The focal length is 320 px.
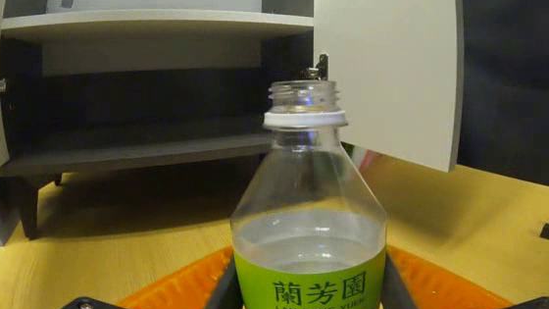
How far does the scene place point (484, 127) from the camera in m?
0.895

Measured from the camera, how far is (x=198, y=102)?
0.642 metres

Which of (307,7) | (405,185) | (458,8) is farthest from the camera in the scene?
(405,185)

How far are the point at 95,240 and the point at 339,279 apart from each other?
0.401 m

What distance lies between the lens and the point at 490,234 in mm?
350

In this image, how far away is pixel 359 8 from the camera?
328 millimetres

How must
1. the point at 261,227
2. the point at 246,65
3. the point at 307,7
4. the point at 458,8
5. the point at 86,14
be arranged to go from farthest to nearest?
the point at 246,65
the point at 307,7
the point at 86,14
the point at 458,8
the point at 261,227

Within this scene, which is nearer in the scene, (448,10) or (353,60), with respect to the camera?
(448,10)

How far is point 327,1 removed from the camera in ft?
1.250

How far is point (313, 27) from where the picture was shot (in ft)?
1.422

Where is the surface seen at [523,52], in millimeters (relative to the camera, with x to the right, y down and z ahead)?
(777, -340, 705)

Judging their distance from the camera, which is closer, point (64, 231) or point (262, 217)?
point (262, 217)

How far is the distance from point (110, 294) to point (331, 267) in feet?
0.971

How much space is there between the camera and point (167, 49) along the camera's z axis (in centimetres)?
57.6

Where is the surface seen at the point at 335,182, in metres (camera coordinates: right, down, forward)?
(0.023, 0.012, 0.116)

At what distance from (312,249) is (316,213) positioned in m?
0.015

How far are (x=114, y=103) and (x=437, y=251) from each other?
0.625m

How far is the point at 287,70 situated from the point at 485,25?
2.582 ft

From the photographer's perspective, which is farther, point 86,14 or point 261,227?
point 86,14

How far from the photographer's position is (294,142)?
11.7 centimetres

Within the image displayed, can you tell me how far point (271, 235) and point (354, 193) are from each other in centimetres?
3.6

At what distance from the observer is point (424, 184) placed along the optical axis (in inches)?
21.16

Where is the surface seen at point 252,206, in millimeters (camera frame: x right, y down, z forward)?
(-9, 23, 119)
